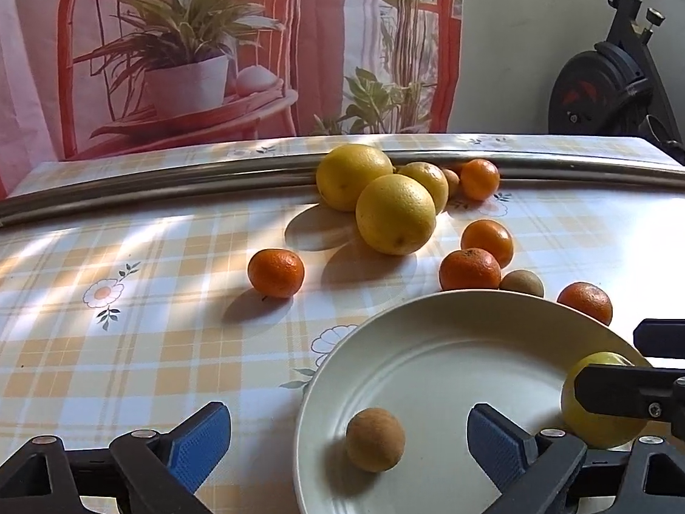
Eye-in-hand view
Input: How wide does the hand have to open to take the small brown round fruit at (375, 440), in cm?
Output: 2.6 centimetres.
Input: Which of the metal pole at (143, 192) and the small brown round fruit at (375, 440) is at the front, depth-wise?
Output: The small brown round fruit.
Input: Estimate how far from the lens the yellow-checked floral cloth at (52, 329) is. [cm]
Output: 25.2 centimetres.
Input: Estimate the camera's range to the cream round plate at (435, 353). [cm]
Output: 23.4 centimetres.
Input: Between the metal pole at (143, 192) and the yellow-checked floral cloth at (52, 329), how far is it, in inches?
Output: 6.2 inches.
